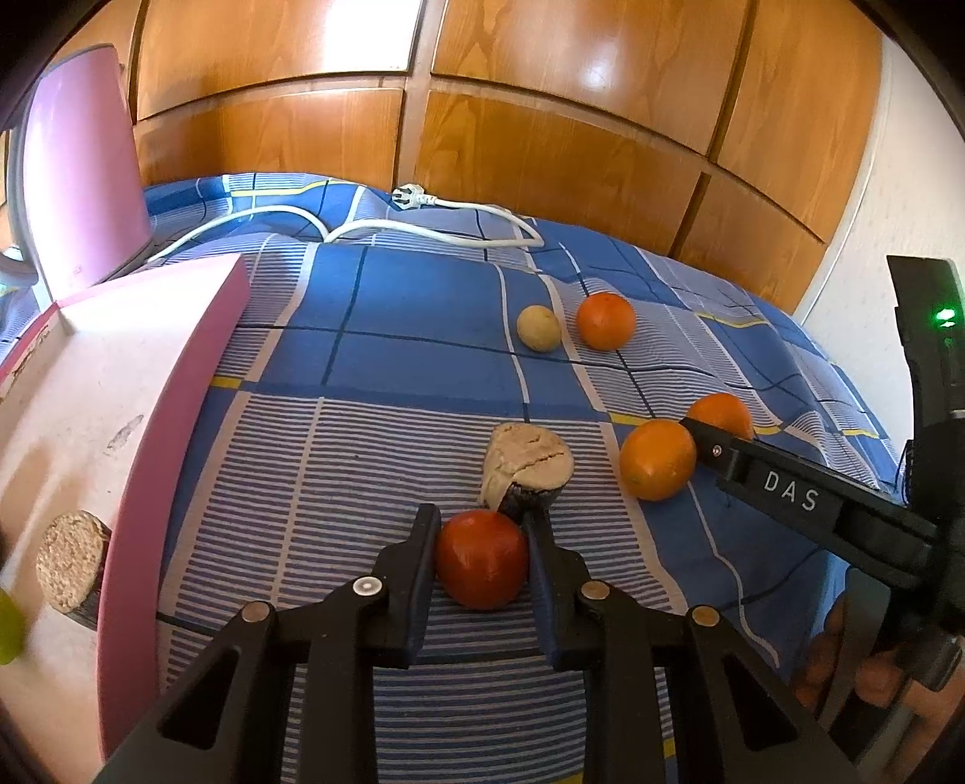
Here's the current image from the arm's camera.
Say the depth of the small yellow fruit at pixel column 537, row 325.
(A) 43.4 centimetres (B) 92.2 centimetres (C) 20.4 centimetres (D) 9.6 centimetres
C
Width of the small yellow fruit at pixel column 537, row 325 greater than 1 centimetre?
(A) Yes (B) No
A
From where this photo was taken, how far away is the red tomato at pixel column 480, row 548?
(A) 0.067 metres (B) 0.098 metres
B
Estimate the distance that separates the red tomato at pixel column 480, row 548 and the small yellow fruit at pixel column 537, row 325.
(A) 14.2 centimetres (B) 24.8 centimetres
A
